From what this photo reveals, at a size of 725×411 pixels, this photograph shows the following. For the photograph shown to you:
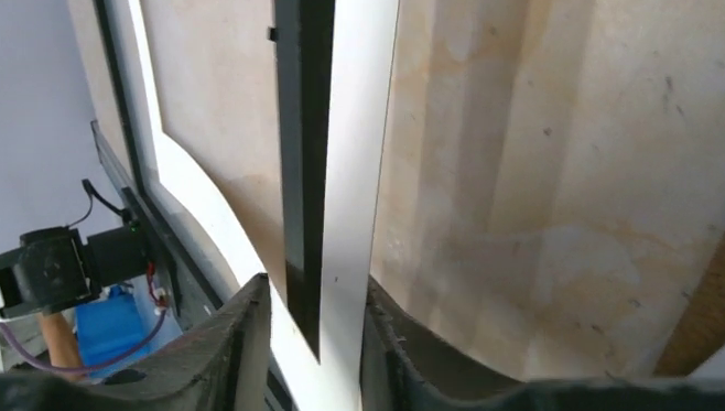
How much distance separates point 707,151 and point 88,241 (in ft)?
1.817

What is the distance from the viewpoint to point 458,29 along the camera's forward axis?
111 mm

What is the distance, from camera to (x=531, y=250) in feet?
0.366

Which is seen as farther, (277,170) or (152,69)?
(152,69)

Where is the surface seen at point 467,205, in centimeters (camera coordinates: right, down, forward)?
(2.6, 0.0, 12.4)

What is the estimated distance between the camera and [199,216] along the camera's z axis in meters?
0.313

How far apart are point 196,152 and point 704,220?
0.282 meters

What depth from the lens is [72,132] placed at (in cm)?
71.2

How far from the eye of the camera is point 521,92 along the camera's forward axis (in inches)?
4.02

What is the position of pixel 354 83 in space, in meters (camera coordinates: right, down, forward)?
(-0.003, -0.036, 0.141)

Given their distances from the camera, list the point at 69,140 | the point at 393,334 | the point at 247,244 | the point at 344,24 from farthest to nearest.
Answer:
the point at 69,140 → the point at 247,244 → the point at 344,24 → the point at 393,334

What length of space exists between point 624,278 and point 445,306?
5.6 centimetres

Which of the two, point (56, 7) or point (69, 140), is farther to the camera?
point (69, 140)

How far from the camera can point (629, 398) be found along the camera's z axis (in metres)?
0.036

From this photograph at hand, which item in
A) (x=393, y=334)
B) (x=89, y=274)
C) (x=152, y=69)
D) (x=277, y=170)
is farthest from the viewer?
(x=89, y=274)

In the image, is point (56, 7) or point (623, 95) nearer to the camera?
point (623, 95)

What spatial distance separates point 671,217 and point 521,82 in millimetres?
38

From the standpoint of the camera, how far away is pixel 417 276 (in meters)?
0.150

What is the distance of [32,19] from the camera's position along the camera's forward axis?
0.616 metres

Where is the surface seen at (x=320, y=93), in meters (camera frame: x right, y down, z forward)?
(-0.014, -0.036, 0.151)

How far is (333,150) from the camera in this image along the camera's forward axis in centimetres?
15.7

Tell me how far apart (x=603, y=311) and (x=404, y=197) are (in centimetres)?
6.2

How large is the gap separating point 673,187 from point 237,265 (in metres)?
0.242
